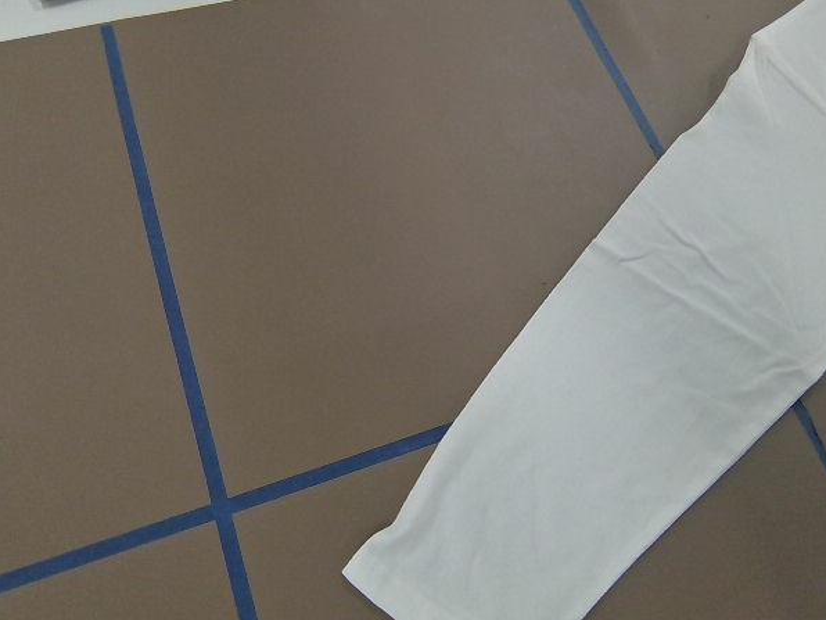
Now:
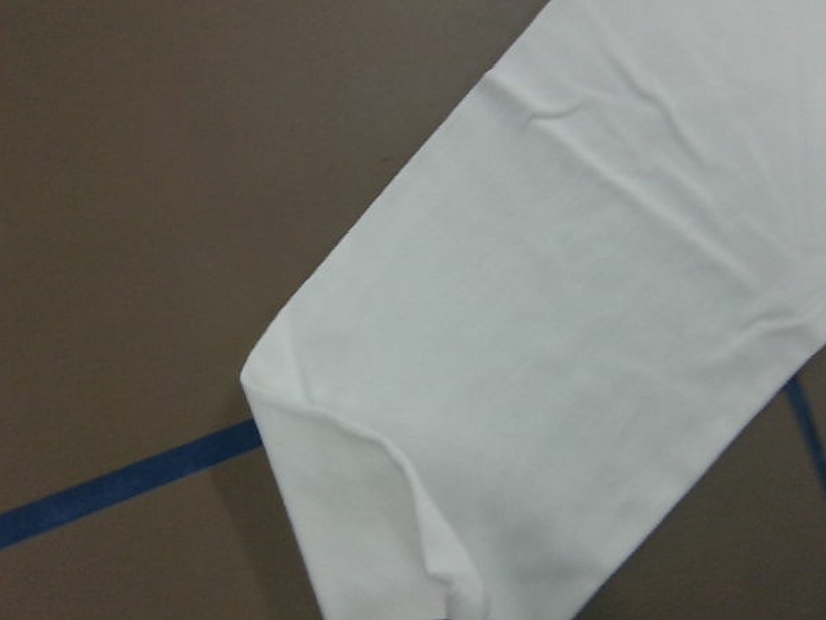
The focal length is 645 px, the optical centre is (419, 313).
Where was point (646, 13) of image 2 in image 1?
[684, 199]
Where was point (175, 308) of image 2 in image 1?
[449, 362]
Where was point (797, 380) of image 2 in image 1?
[801, 402]
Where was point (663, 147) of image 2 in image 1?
[700, 272]
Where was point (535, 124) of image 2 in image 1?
[623, 264]
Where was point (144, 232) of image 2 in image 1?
[433, 327]
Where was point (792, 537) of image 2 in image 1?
[806, 494]
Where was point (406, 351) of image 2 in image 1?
[563, 383]
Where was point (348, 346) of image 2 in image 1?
[533, 380]
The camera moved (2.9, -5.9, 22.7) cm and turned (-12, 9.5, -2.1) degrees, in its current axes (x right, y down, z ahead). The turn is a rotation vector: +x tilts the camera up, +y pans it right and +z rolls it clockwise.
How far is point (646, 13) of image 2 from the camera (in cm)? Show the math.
Same point in image 1: (684, 199)
Lens distortion: small
Without the rotation = (684, 199) rotated by (12, -9.5, 2.1) degrees = (584, 71)
Parallax in x = 584 - 646 = -62 px
Pixels from centre = 584 - 419 = 165 px
Depth = (focal length · move right - pixels from centre · move ahead) / parallax = (645 · 2.9 - 165 · 22.7) / (-62) = (1870.5 - 3745.5) / (-62) = -1875 / (-62) = 30.2 cm
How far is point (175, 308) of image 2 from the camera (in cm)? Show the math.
Same point in image 1: (449, 362)
Lens distortion: small
Without the rotation = (449, 362) rotated by (12, -9.5, 2.1) degrees = (342, 225)
Parallax in x = 342 - 175 = 167 px
Pixels from centre = 342 - 419 = -77 px
Depth = (focal length · move right - pixels from centre · move ahead) / parallax = (645 · 2.9 - (-77) · 22.7) / 167 = (1870.5 - (-1747.9)) / 167 = 3618.4 / 167 = 21.7 cm
